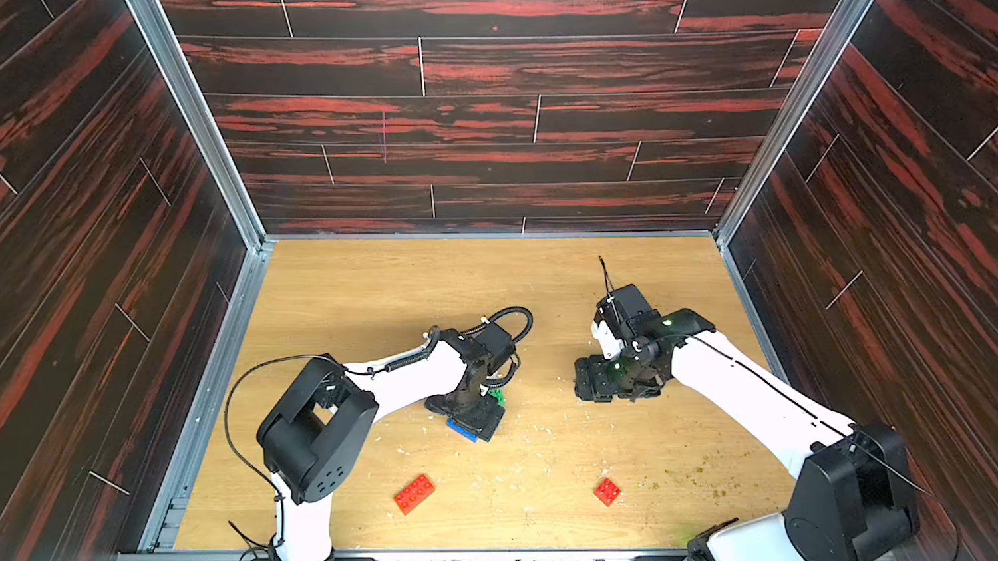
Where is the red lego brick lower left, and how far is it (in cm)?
(417, 492), 82.9 cm
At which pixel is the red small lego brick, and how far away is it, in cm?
(608, 492), 82.6 cm
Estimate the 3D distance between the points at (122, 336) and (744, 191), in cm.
128.8
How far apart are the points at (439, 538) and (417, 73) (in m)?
0.819
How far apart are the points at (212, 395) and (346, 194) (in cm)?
52.1
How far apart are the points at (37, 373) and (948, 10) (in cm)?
131.7
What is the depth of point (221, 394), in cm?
97.1
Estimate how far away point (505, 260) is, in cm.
118.7
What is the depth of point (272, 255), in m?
1.200
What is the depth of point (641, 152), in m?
1.058
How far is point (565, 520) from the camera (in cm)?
81.6
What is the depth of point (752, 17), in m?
0.850
